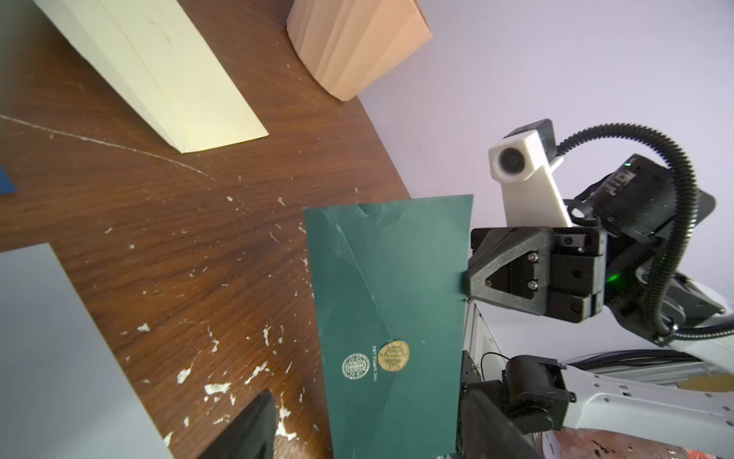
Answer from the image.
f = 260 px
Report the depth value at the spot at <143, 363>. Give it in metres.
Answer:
The spot at <143, 363> has a depth from the camera of 0.148 m.
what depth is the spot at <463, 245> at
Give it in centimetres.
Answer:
The z-distance from the camera to the spot at <463, 245> is 18.1 cm.
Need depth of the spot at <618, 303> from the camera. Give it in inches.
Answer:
The spot at <618, 303> sits 9.8 in from the camera.
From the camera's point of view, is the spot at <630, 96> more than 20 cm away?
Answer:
Yep
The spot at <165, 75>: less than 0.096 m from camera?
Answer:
Nope
